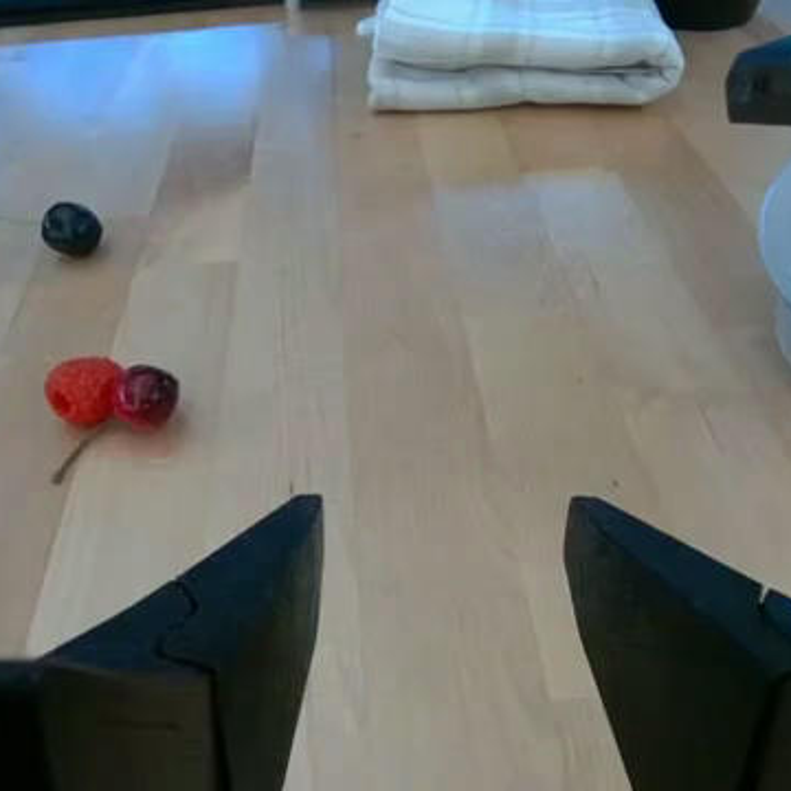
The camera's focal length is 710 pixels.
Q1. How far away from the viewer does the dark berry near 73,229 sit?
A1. Around 0.315 m.

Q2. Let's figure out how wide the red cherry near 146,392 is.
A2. Around 0.020 m.

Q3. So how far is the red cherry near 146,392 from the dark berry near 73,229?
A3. Around 0.120 m.

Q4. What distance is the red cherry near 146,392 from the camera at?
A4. Around 0.239 m.

